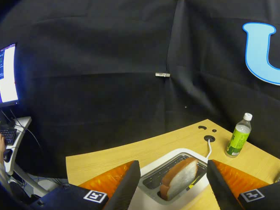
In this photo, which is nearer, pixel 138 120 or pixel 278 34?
pixel 278 34

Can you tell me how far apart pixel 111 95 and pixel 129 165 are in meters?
0.68

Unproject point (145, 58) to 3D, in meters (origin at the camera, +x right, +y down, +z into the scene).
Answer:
(0.022, -0.321, 0.791)

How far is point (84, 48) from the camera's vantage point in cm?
62.0

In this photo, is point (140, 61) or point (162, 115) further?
point (162, 115)

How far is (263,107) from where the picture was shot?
0.42 metres

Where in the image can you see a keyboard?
(5, 134)

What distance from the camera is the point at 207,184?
188 mm

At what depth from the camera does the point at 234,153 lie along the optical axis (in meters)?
0.40

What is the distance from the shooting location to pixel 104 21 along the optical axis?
0.60 m

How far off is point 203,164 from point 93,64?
690 mm

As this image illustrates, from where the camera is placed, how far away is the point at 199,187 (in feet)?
0.61

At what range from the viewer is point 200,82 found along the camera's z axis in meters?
0.74

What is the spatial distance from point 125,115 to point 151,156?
42.1 cm

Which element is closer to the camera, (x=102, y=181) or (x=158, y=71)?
(x=102, y=181)

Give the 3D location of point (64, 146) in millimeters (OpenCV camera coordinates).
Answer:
(-492, 283, 738)

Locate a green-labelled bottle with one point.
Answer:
(239, 136)

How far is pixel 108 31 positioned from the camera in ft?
2.09

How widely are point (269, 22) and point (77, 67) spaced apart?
3.088 feet

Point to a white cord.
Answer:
(209, 143)

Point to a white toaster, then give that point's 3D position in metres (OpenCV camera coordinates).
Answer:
(160, 207), at (0.016, 0.183, 0.159)
